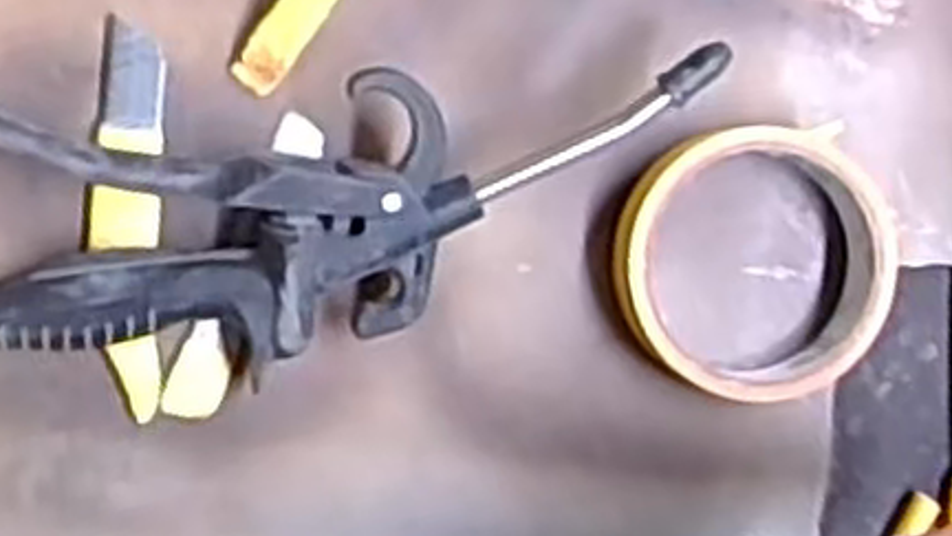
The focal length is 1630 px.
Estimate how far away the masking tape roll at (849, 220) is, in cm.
54.2
